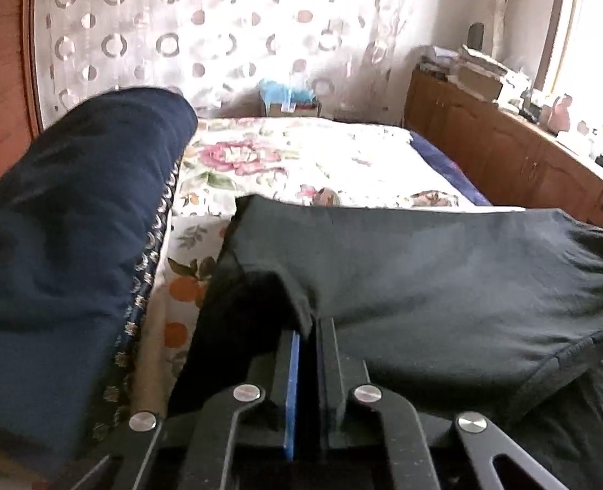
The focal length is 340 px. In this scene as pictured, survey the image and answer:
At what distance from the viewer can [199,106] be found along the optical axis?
1.765 m

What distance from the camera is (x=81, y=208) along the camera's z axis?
156 mm

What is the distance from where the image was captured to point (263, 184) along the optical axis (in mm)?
867

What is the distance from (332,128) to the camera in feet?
4.204

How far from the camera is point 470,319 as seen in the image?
0.170 m

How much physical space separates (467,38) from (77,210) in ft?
8.308

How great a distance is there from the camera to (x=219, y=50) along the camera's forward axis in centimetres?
160.0

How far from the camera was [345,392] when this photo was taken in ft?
0.255

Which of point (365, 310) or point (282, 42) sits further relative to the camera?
point (282, 42)

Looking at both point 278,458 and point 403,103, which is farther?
point 403,103

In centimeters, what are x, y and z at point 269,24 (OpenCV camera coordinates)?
(-18.1, -121.6, 157.7)

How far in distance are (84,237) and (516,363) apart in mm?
237

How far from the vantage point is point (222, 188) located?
2.681 feet

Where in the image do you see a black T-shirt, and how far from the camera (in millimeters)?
(426, 283), 186 millimeters

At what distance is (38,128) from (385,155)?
1211mm

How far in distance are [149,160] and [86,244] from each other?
0.241 feet

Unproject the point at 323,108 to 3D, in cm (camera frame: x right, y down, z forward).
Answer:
(13.3, -84.2, 196.7)
